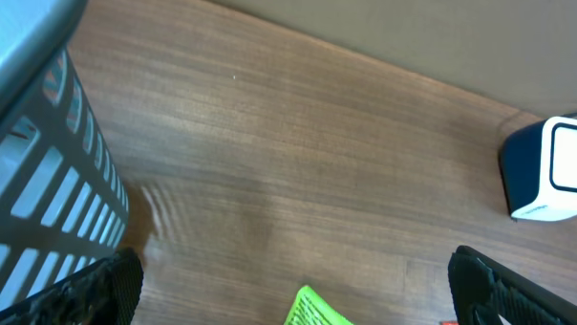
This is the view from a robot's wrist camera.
Along the approach axis, how far is the grey basket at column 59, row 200 ahead of the jaws? Answer in cm. Leave out the unit. Answer: 5.5
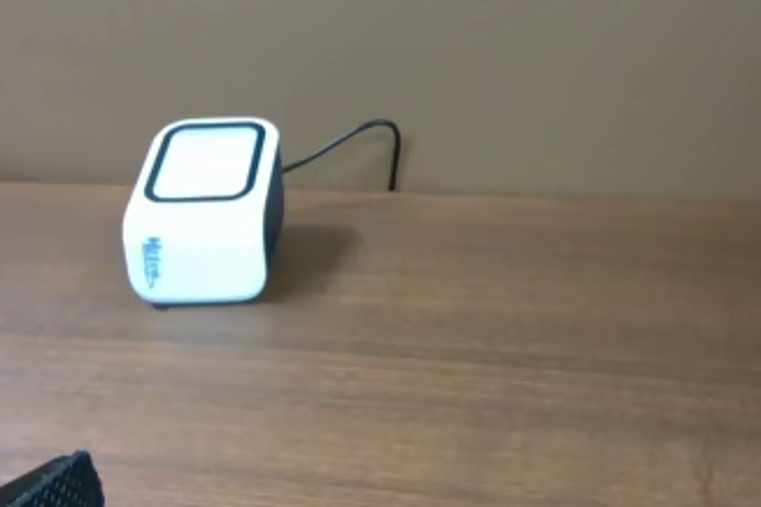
Along the approach axis, how far is the small white box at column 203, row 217 ahead of the jaws? Answer in cm. Leave out the unit. Answer: 35.6
